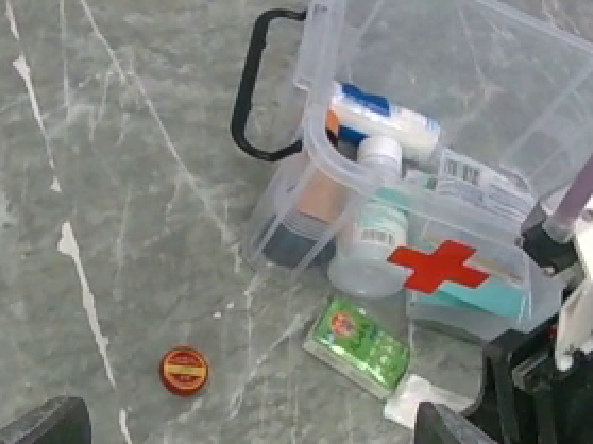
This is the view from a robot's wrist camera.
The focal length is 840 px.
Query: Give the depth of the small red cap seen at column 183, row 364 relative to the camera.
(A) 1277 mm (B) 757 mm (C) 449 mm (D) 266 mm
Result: C
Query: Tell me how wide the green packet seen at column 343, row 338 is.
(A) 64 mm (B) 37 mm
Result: B
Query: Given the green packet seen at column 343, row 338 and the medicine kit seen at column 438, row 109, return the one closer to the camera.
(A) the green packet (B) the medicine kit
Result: A
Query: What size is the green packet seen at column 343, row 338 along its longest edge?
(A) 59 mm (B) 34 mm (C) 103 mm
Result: A
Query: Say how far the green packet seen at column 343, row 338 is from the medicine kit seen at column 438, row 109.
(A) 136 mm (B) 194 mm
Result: B
